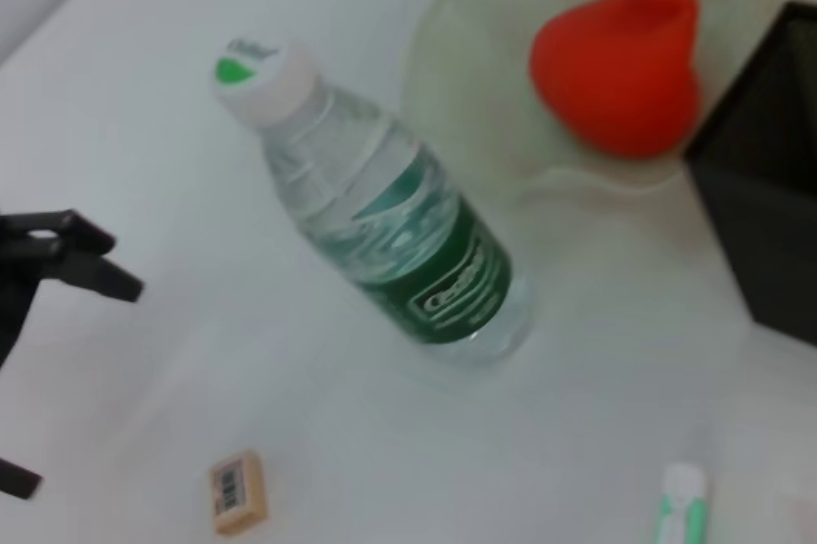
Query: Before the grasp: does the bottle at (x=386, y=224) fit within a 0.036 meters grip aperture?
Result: No.
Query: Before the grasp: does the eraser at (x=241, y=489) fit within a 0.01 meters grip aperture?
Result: No.
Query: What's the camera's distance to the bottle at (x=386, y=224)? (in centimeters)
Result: 34.2 centimeters, roughly.
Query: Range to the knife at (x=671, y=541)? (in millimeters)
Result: 329 millimeters, roughly.
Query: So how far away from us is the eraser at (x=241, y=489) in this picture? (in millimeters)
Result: Around 416 millimeters.
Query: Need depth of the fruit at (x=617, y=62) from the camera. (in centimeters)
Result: It's 40.7 centimeters away.
